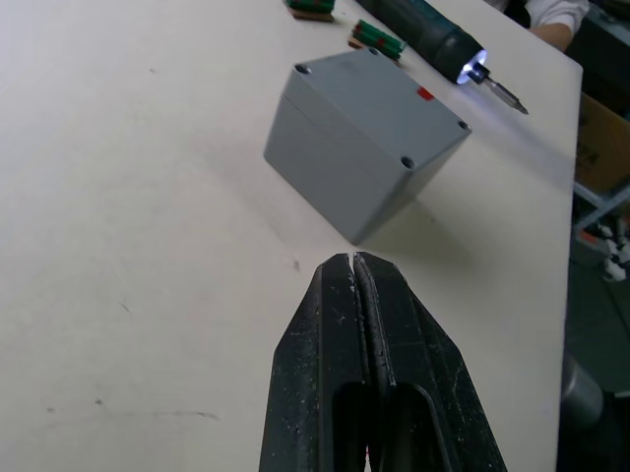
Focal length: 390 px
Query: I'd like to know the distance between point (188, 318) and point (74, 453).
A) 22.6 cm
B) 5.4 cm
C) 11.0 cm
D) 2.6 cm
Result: B)
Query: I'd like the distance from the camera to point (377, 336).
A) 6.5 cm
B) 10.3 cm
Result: A)
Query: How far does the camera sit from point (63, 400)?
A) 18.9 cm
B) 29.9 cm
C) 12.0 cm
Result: C)
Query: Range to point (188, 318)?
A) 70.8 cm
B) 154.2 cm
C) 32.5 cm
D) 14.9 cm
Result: D)
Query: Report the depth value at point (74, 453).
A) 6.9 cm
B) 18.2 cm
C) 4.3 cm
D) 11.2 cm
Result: D)
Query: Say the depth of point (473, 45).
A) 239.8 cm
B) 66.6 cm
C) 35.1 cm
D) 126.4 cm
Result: C)
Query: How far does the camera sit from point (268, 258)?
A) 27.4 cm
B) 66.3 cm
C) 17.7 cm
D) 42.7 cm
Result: C)
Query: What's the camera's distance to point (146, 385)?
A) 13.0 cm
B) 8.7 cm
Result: A)
